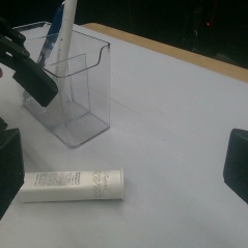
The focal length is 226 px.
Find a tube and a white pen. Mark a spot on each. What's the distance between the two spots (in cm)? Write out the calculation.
Tube: pixel (72, 186), depth: about 18.4 cm
White pen: pixel (65, 30), depth: about 24.6 cm
Offset in the image plane: about 15.4 cm
Depth offset = 24.6 - 18.4 = 6.2 cm
Distance = sqrt(offset in the image plane^2 + depth offset^2) = sqrt(15.4^2 + 6.2^2) = 16.6 cm
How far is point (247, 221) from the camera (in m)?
0.177
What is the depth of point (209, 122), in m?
0.278
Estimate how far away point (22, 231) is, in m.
0.177
